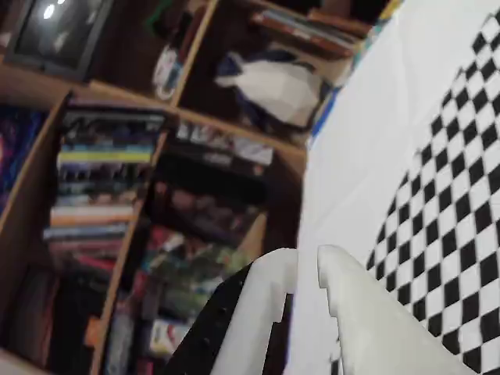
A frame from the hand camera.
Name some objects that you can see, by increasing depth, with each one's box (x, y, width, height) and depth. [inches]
- black white checkerboard: [367, 12, 133, 362], 12.4 in
- book: [308, 9, 64, 29], 28.1 in
- book: [148, 319, 43, 40], 37.9 in
- book: [50, 205, 84, 22], 40.8 in
- book: [48, 238, 75, 19], 42.0 in
- book: [43, 223, 85, 18], 42.2 in
- book: [59, 162, 93, 21], 42.5 in
- book: [58, 181, 87, 16], 43.3 in
- book: [55, 190, 83, 16], 43.4 in
- book: [61, 134, 97, 14], 43.5 in
- book: [57, 149, 95, 17], 44.2 in
- book: [61, 108, 105, 31], 44.7 in
- book: [60, 142, 95, 12], 44.8 in
- book: [262, 9, 97, 39], 46.6 in
- television: [5, 0, 109, 80], 46.7 in
- book: [251, 11, 104, 47], 47.8 in
- book: [173, 120, 100, 46], 48.4 in
- wooden shelf unit: [0, 0, 348, 375], 53.3 in

